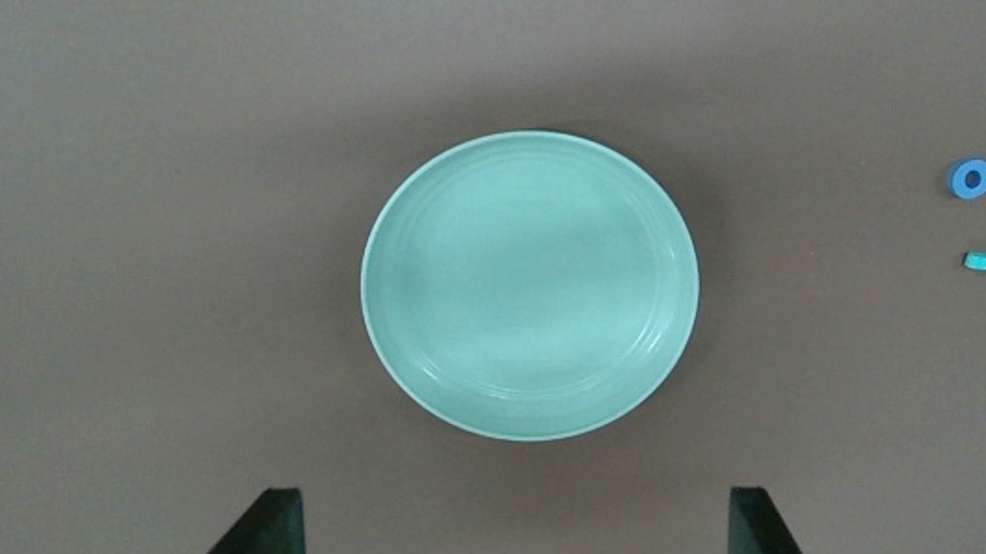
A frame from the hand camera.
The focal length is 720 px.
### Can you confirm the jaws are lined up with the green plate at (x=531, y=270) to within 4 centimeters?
Yep

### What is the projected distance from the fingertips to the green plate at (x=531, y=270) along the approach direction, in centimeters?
27.9 centimeters

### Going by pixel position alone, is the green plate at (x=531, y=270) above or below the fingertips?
Above

